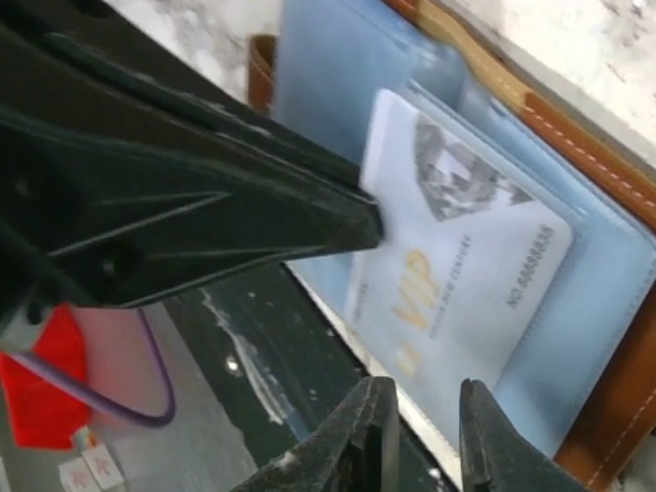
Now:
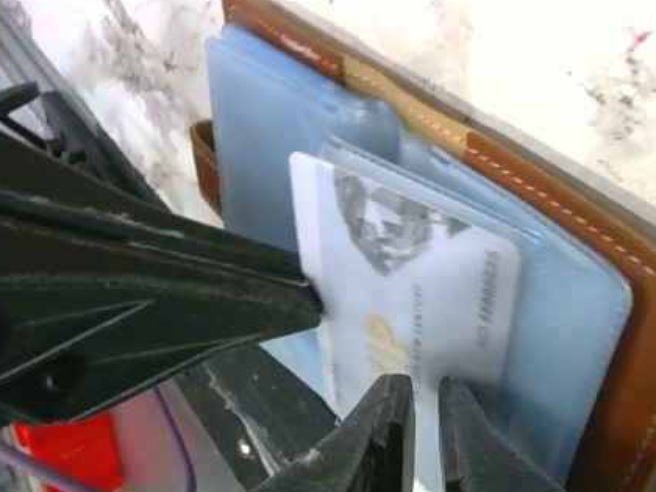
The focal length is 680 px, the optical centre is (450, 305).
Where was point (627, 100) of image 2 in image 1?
[637, 11]
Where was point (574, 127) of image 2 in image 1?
[589, 36]
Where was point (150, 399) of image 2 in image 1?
[133, 327]
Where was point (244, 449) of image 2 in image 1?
[231, 365]
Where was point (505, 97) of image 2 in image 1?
[531, 10]
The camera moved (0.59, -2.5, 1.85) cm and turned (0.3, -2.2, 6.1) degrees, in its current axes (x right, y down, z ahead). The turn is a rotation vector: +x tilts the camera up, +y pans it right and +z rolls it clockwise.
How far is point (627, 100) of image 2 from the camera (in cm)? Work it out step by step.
Match in image 1: (637, 11)
Lens distortion: small
With the camera's turn undone = (637, 11) rotated by (-0.3, 2.2, -6.1) degrees = (632, -8)
Disparity in y = -8 - 100 = -108 px
Pixels from centre = -8 - 305 = -313 px
Depth = (focal length × move down - pixels from centre × move ahead) / disparity = (680 × (-2.5) - (-313) × 1.85) / (-108) = (-1700 - (-579.05)) / (-108) = -1120.95 / (-108) = 10.4 cm
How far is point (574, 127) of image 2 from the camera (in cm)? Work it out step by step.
Match in image 1: (589, 36)
Lens distortion: small
With the camera's turn undone = (589, 36) rotated by (-0.3, 2.2, -6.1) degrees = (587, 23)
Disparity in y = 23 - 127 = -104 px
Pixels from centre = 23 - 305 = -282 px
Depth = (focal length × move down - pixels from centre × move ahead) / disparity = (680 × (-2.5) - (-282) × 1.85) / (-104) = (-1700 - (-521.7)) / (-104) = -1178.3 / (-104) = 11.3 cm
